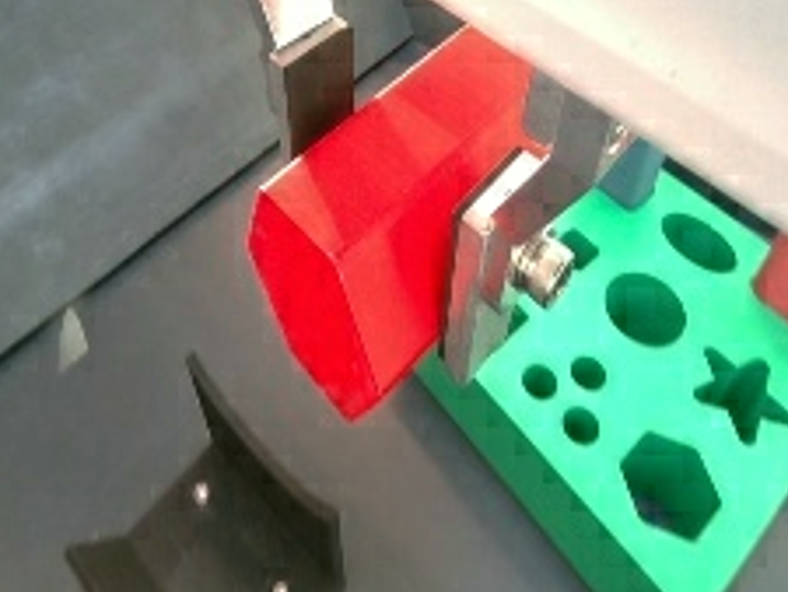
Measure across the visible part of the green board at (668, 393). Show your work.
Physical span ≈ 19.1 cm
Opposite edges: (529, 507), (768, 312)
Apparent span = √((768 - 529)² + (507 - 312)²) = 308 px
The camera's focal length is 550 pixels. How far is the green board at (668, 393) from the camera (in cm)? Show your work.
Depth = focal length · physical span / apparent span = 550 · 19.1 / 308 = 34.1 cm
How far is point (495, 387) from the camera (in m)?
0.34
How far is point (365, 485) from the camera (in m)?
0.37
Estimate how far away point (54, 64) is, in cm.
44.6
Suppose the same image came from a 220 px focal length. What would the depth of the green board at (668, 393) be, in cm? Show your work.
Depth = focal length · physical span / apparent span = 220 · 19.1 / 308 = 13.6 cm
